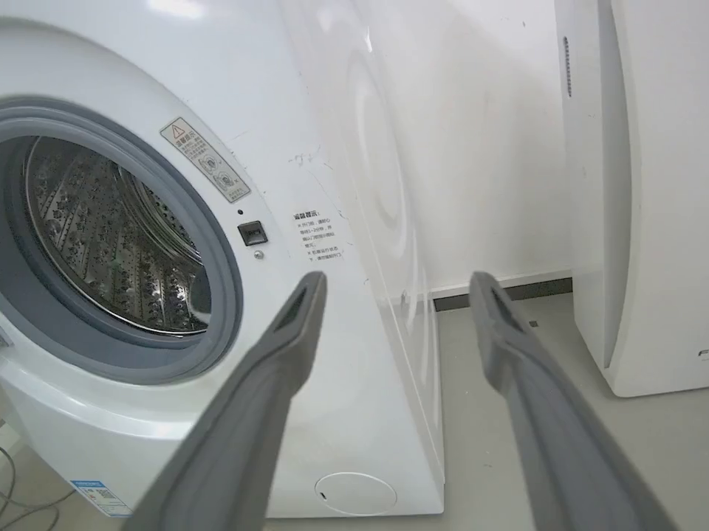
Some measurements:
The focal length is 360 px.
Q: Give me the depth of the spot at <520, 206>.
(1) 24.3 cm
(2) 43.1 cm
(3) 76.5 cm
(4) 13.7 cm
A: (3) 76.5 cm
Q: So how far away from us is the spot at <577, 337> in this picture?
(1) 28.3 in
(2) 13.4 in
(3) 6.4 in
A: (1) 28.3 in
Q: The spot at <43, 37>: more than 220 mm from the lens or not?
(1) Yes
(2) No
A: (1) Yes
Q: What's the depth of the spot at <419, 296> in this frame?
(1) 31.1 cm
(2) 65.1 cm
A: (2) 65.1 cm
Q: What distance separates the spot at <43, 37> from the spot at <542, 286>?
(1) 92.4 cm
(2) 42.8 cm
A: (1) 92.4 cm
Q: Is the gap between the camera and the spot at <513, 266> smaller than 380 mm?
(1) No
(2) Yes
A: (1) No
